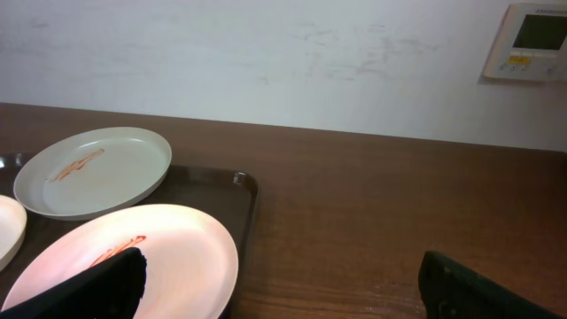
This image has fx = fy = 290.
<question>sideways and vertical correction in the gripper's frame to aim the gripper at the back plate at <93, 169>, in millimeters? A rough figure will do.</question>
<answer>left by 275 millimetres, down by 116 millimetres</answer>
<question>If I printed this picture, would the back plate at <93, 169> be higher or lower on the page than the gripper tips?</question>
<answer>higher</answer>
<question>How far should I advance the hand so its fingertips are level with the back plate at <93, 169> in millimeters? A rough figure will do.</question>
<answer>297 millimetres</answer>
